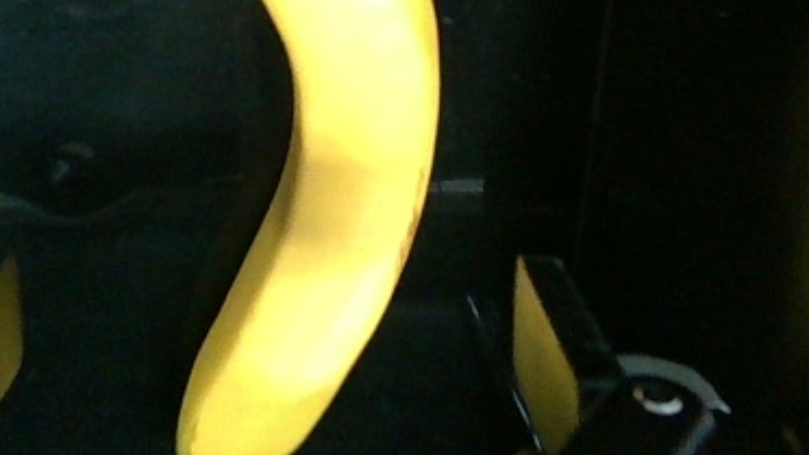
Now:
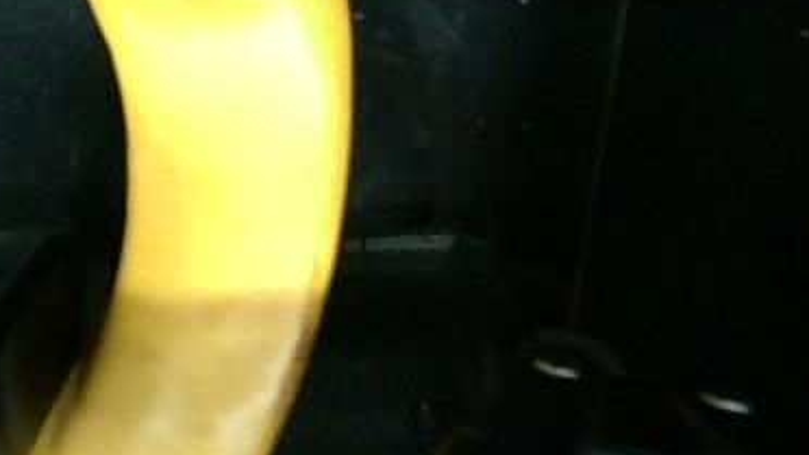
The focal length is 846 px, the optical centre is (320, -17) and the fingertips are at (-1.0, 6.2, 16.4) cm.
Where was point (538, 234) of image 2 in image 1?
[556, 155]
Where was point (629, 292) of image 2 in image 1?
[619, 191]
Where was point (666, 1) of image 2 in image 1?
out of view
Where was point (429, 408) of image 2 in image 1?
[472, 298]
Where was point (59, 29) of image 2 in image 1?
[229, 31]
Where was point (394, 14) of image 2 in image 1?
[455, 5]
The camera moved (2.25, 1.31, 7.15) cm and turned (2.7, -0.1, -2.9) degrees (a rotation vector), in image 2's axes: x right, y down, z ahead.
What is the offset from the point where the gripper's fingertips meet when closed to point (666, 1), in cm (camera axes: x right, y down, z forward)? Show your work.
Match in image 1: out of view, so can't triangulate
Estimated depth ≈ 15.1 cm
Right of the camera = (x - centre x) · depth / focal length = (666 - 320) · 15.1 / 846 = 6.2 cm
Down from the camera = (y - centre y) · depth / focal length = (1 - (-17)) · 15.1 / 846 = 0.3 cm
Offset = (right, down, depth) - fingertips = (6.2, 0.3, 15.1) - (-1.0, 6.2, 16.4) = (7.2, -5.9, -1.3) cm
Between the fingers? no
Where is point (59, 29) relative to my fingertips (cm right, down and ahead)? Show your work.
Match in image 1: (229, 31)
Lens distortion: small
Without the rotation = (229, 31) rotated by (-2.7, 0.1, 2.9) degrees = (227, 66)
Shift in x = 227 - 59 = 168 px
Pixels from centre = 227 - 320 = -93 px
Depth = (focal length · move right - pixels from centre · move ahead) / shift = (846 · 2.25 - (-93) · 7.15) / 168 = (1903.5 - (-664.95)) / 168 = 2568.45 / 168 = 15.3 cm
Right of the camera = (x - centre x) · depth / focal length = (59 - 320) · 15.3 / 846 = -4.7 cm
Down from the camera = (y - centre y) · depth / focal length = (29 - (-17)) · 15.3 / 846 = 0.8 cm
Offset = (right, down, depth) - fingertips = (-4.7, 0.8, 15.3) - (-1.0, 6.2, 16.4) = (-3.7, -5.4, -1.1) cm
Between the fingers? no
